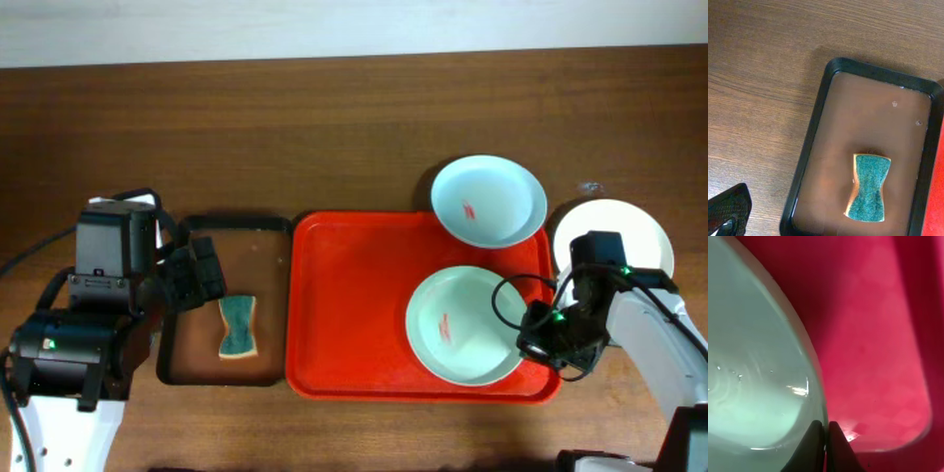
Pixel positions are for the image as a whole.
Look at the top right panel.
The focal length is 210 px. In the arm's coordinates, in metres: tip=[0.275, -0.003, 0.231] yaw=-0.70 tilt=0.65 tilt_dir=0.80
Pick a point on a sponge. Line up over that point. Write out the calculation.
Sponge: pixel (869, 187)
Where the gripper would land: (847, 170)
Gap right in the image ≈ 0.031 m
Gap up in the image ≈ -0.021 m
Image right, in the arm's axes = (cos(yaw), sin(yaw)) = (cos(-0.70), sin(-0.70)) = (0.765, -0.644)
Image up, in the arm's axes = (-sin(yaw), cos(yaw)) = (0.644, 0.765)
Move = gap right × image right + gap up × image up = 0.031 × (0.765, -0.644) + (-0.021) × (0.644, 0.765) = (0.010, -0.036) m
New position = tip + move = (0.275, -0.003) + (0.010, -0.036) = (0.285, -0.039) m
Distance to move = √(0.010² + (-0.036)²) = 0.037 m
Lined up to begin with (within 0.02 m)? 0.037 ≥ 0.02, so no
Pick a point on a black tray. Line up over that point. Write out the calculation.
Black tray: pixel (811, 131)
Where the gripper would land: (847, 170)
Gap right in the image ≈ -0.054 m
Gap up in the image ≈ 0.056 m
Image right, in the arm's axes = (cos(yaw), sin(yaw)) = (cos(-0.70), sin(-0.70)) = (0.765, -0.644)
Image up, in the arm's axes = (-sin(yaw), cos(yaw)) = (0.644, 0.765)
Move = gap right × image right + gap up × image up = -0.054 × (0.765, -0.644) + 0.056 × (0.644, 0.765) = (-0.005, 0.078) m
New position = tip + move = (0.275, -0.003) + (-0.005, 0.078) = (0.270, 0.075) m
Distance to move = √((-0.005)² + 0.078²) = 0.078 m
Lined up to begin with (within 0.02 m)? 0.078 ≥ 0.02, so no
